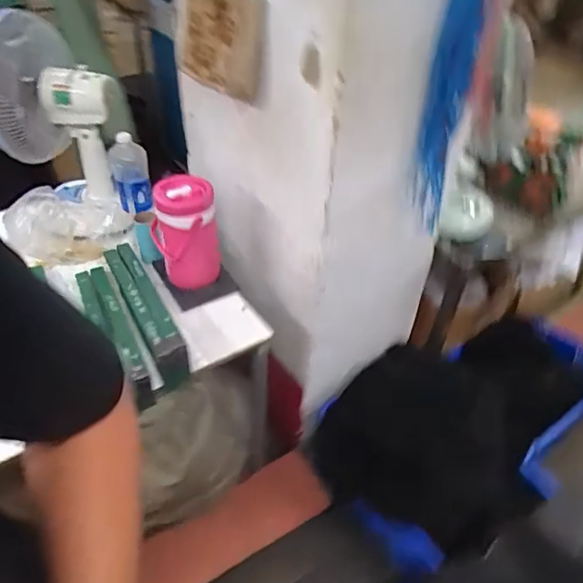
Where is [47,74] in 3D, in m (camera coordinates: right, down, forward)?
(-0.542, -0.483, 1.132)

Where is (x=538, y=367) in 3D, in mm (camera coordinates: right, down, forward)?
(857, 264, 1764)

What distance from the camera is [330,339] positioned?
4.563 feet

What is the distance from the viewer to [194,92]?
1338mm

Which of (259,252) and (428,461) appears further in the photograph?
(428,461)

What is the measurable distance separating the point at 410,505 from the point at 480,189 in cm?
104.4

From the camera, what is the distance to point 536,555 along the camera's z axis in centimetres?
54.2

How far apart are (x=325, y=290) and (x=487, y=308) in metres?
0.908

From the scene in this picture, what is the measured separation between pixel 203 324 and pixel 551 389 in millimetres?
1225

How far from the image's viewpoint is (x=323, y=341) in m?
1.397

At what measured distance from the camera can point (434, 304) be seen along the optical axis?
1684mm

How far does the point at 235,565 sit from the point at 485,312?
1.242 m

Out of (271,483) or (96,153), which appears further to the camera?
(271,483)

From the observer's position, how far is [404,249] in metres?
1.325

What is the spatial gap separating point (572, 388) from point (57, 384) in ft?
5.620

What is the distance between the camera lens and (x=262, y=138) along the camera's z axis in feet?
3.866

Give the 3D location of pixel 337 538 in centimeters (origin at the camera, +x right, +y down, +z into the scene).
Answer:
(13.0, 69.8, 143.8)

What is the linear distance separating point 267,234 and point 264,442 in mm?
676

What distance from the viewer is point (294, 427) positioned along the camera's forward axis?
5.201 ft

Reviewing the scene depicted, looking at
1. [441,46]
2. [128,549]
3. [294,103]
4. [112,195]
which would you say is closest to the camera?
[128,549]

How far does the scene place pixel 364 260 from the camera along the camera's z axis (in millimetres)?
1255

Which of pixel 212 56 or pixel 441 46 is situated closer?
pixel 212 56

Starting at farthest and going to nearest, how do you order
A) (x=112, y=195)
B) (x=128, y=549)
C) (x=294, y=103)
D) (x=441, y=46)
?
(x=112, y=195) > (x=441, y=46) > (x=294, y=103) > (x=128, y=549)
